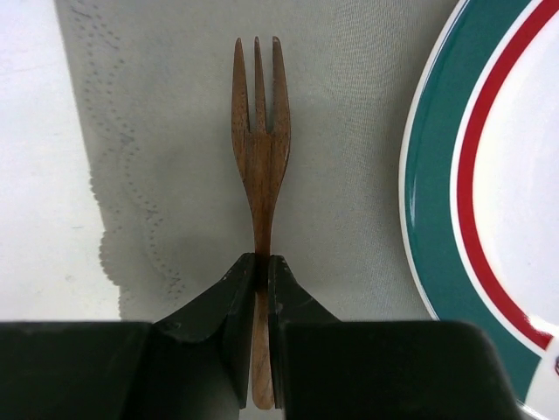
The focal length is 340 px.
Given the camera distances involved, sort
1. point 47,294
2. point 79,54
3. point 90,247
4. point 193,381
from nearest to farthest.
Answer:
point 193,381 → point 79,54 → point 90,247 → point 47,294

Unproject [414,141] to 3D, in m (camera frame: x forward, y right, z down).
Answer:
(0.114, 0.044, -0.025)

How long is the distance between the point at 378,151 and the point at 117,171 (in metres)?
0.11

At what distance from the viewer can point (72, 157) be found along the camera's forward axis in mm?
160

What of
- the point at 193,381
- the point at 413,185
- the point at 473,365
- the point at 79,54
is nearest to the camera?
the point at 473,365

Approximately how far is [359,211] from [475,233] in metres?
0.04

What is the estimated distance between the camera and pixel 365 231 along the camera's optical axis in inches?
5.64

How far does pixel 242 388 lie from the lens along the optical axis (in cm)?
9.8

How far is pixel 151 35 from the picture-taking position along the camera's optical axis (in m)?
0.14

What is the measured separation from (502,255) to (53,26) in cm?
20.4

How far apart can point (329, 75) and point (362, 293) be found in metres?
0.09

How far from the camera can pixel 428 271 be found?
0.407 feet

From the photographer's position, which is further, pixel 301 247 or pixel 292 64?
pixel 301 247

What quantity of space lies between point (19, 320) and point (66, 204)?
0.528ft

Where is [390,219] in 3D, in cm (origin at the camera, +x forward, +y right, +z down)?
(14.0, 4.5, 0.2)

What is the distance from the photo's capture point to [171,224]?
0.16 m

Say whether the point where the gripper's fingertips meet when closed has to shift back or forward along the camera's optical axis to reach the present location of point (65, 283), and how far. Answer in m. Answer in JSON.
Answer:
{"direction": "forward", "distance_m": 0.038}

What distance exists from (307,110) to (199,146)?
0.05 metres

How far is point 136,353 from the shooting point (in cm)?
3.4

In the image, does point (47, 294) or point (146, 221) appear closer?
point (146, 221)

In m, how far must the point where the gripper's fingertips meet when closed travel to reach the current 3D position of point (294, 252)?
0.01

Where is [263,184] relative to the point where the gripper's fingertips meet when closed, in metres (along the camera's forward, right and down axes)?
(-0.007, -0.002, -0.029)

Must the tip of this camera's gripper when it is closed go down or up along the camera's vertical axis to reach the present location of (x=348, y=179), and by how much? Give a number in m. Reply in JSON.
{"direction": "up", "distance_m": 0.030}

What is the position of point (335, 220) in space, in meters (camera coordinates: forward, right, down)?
(0.144, 0.023, 0.003)

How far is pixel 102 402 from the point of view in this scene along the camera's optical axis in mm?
29

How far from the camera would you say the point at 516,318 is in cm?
12.9

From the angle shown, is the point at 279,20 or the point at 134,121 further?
the point at 134,121
